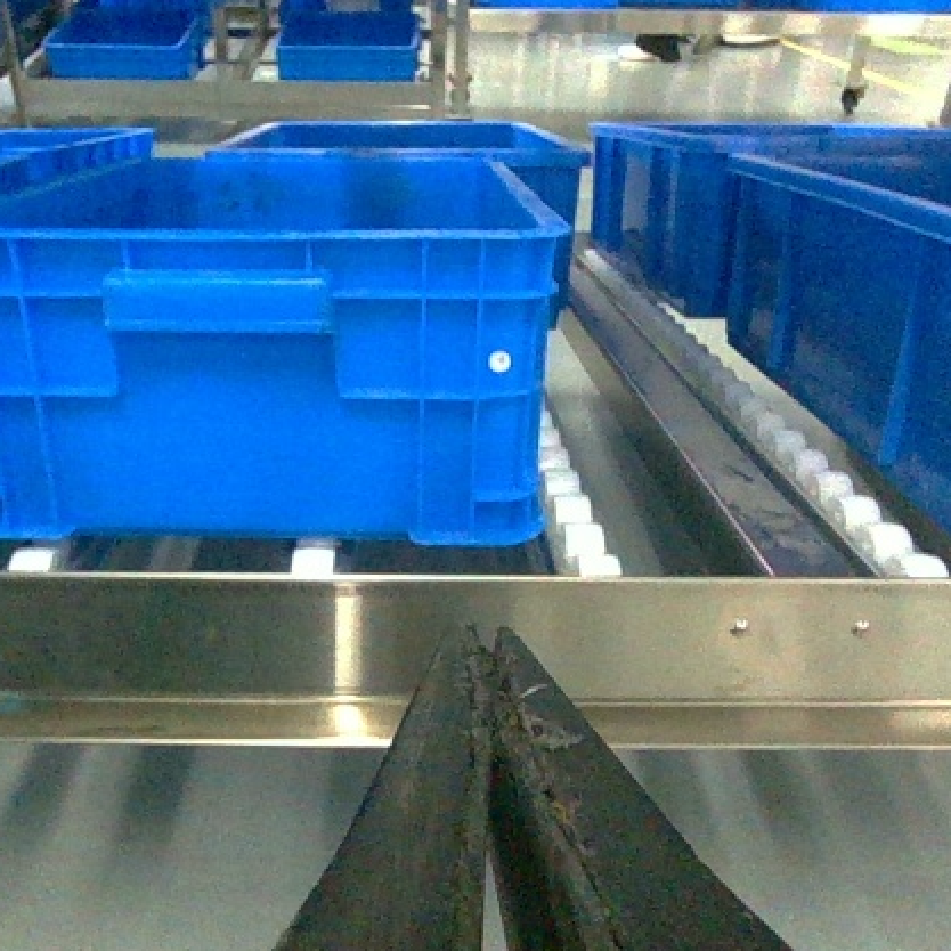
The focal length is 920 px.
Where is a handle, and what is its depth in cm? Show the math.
Location: (147, 299)
Opposite edges: (105, 300), (329, 305)
Size in pixels = √((329 − 105)² + (305 − 300)²) = 224 px
Real size ≈ 10.1 cm
Depth = focal length × real size / size in pixels = 920 × 10.1 / 224 = 41.5 cm
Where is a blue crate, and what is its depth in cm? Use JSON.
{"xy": [185, 345], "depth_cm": 43.0}
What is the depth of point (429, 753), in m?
0.077
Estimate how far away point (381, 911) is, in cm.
6.2
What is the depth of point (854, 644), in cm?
43.3
